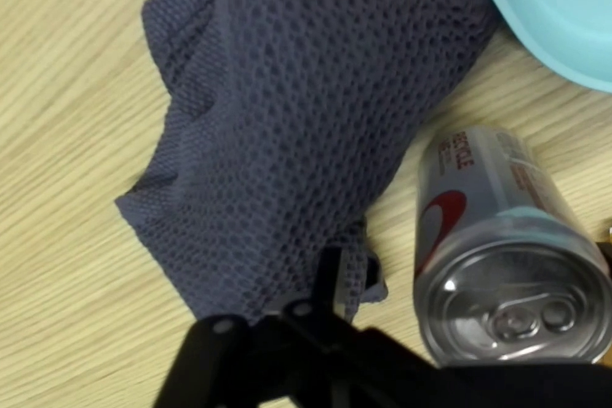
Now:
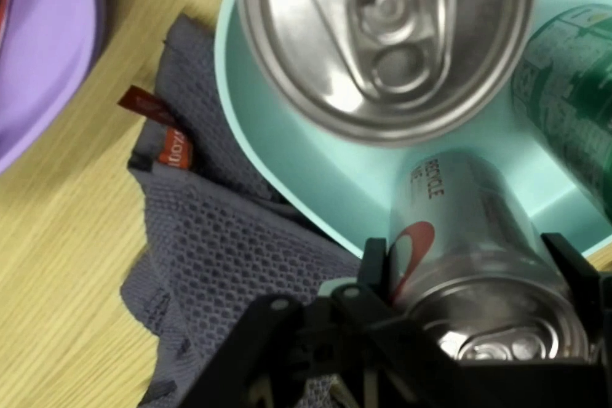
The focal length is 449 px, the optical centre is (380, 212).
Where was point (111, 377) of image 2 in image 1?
[93, 161]
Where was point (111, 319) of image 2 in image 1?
[116, 67]
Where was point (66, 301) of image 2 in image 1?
[67, 25]
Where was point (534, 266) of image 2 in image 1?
moved
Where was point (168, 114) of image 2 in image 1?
out of view
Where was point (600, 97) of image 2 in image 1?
moved
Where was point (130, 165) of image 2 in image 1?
out of view
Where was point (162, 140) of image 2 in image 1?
out of view
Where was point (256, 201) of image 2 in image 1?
out of view
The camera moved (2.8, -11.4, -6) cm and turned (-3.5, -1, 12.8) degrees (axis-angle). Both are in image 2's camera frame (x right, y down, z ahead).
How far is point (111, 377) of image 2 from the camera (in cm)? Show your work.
Same point in image 1: (93, 161)
Lens distortion: small
With the camera's turn undone = (93, 161) rotated by (3.5, 1, -12.8) degrees = (95, 198)
Disparity in y = 198 − 377 = -179 px
Pixels from centre = 198 − 212 = -14 px
Depth = (focal length × move down − pixels from centre × move ahead) / disparity = (449 × (-11.4) − (-14) × (-6)) / (-179) = (-5118.6 − 84) / (-179) = -5202.6 / (-179) = 29.1 cm
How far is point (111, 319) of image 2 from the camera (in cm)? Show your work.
Same point in image 1: (116, 67)
Lens distortion: small
With the camera's turn undone = (116, 67) rotated by (3.5, 1, -12.8) degrees = (93, 100)
Disparity in y = 100 − 319 = -219 px
Pixels from centre = 100 − 212 = -112 px
Depth = (focal length × move down − pixels from centre × move ahead) / disparity = (449 × (-11.4) − (-112) × (-6)) / (-219) = (-5118.6 − 672) / (-219) = -5790.6 / (-219) = 26.4 cm
